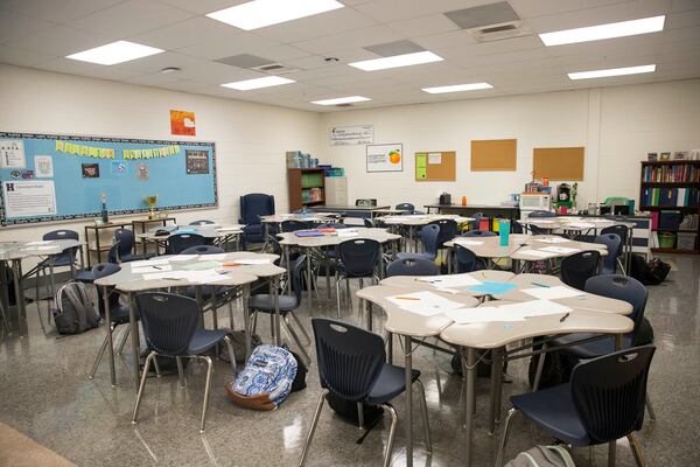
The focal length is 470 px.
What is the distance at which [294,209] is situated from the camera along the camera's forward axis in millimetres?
10805

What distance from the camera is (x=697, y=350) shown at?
3848 millimetres

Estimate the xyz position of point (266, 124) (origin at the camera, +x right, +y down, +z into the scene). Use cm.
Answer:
(-181, -237, 1023)

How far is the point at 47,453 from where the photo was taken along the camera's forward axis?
2.38m

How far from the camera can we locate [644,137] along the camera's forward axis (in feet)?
28.1

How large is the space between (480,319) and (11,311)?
547 centimetres

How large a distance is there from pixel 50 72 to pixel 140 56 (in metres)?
1.71

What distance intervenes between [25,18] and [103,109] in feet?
9.67

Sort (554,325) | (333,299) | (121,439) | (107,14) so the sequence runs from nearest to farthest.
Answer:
(554,325) → (121,439) → (107,14) → (333,299)

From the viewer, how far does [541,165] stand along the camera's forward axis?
9414 millimetres

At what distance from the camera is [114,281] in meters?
3.35

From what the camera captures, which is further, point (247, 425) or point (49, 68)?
point (49, 68)

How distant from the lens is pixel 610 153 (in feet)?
29.0

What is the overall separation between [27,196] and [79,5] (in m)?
3.48

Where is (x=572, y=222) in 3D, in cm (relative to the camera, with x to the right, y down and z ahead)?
(303, -15, 641)

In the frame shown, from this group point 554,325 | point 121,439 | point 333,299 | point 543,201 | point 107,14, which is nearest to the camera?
point 554,325

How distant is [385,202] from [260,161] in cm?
314

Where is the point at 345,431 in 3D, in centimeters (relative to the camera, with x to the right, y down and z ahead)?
(-2, 116, 277)

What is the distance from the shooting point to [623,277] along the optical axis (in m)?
2.97

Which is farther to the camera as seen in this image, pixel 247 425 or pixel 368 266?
pixel 368 266

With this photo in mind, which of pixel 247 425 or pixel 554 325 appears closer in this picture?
pixel 554 325

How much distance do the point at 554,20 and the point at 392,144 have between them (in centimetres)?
626

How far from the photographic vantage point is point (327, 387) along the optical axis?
2.30m
